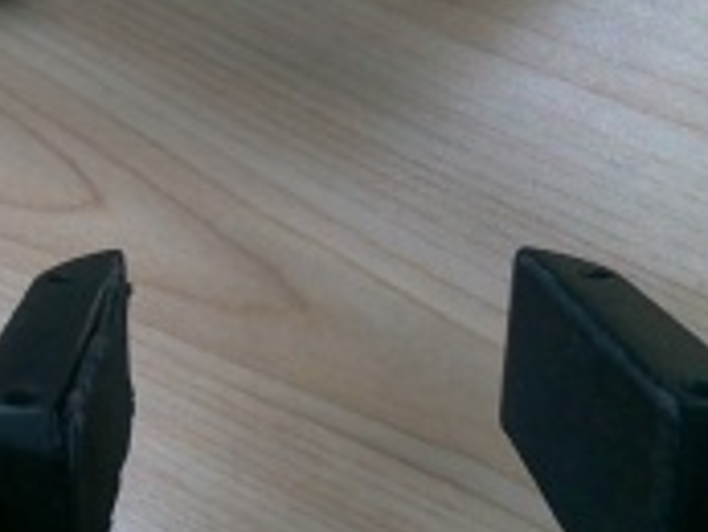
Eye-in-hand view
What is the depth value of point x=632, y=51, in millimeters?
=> Somewhere near 159mm.
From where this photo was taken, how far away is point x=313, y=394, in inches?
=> 5.9in.
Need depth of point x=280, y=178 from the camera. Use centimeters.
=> Its depth is about 15.3cm.
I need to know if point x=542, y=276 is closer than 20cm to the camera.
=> Yep
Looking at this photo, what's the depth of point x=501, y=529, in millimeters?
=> It's 149mm away.
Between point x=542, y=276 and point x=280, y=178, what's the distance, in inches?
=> Looks like 2.6in.
